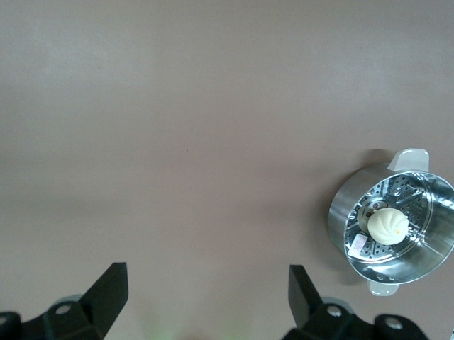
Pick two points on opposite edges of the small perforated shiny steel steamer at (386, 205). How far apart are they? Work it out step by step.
Real size ~ 24.7 cm
Edge pixels: (360, 170), (433, 270)
Size in pixels = sqrt((433 - 360)**2 + (270 - 170)**2) = 124 px
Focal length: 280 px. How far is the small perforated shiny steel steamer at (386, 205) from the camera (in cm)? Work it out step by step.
Distance = focal length * real size / size in pixels = 280 * 24.7 / 124 = 55.8 cm
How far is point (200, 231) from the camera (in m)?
0.577
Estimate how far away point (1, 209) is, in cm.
53.6
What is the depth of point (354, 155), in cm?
55.8
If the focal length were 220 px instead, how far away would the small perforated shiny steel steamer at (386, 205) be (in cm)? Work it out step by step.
Distance = focal length * real size / size in pixels = 220 * 24.7 / 124 = 43.8 cm
